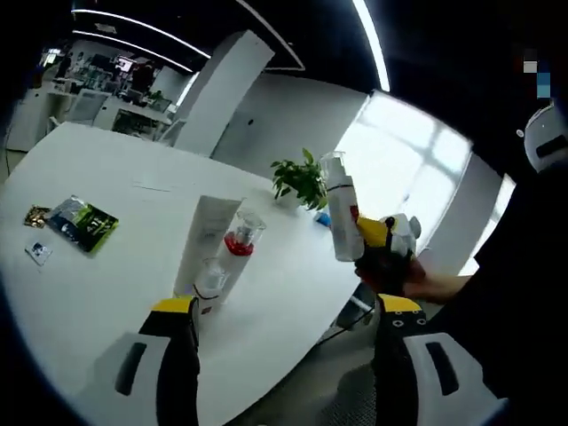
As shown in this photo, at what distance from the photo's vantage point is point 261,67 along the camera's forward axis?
2.484 m

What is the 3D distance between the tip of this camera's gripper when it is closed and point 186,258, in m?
0.139

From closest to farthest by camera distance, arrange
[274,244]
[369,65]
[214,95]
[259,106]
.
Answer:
[274,244], [369,65], [214,95], [259,106]

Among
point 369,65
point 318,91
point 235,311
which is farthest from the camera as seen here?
point 318,91

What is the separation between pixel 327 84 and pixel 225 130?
2.300 m

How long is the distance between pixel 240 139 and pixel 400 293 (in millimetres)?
3679

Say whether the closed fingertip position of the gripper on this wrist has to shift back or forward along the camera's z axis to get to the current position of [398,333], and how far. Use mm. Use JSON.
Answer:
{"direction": "back", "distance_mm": 64}

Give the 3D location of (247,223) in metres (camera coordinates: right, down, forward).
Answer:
(-0.052, 0.013, 0.241)

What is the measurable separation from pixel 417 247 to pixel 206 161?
8.018ft

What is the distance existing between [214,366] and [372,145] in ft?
8.951

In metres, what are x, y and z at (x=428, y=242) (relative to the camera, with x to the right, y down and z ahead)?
(1.737, 0.366, 1.823)

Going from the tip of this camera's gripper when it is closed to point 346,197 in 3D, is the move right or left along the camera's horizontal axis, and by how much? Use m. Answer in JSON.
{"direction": "right", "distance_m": 0.067}

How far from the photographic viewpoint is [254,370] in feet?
0.653

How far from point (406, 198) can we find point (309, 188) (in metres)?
1.723

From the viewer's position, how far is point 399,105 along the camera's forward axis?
2067 millimetres

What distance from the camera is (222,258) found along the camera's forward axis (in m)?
0.242

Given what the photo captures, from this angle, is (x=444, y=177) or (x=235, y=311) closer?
(x=235, y=311)

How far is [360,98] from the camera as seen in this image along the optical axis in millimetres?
2363

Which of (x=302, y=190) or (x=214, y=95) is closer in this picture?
(x=302, y=190)

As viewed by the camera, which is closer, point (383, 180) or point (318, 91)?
point (383, 180)

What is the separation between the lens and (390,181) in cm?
217.5

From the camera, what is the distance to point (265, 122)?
124.03 inches

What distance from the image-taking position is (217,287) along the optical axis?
0.651 ft

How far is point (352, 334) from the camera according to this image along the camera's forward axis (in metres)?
0.279

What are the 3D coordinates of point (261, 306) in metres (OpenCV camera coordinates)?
(-0.052, 0.186, 0.339)

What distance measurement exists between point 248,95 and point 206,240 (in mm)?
4236

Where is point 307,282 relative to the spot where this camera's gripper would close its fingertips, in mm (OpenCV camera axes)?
(60, 150, 391)
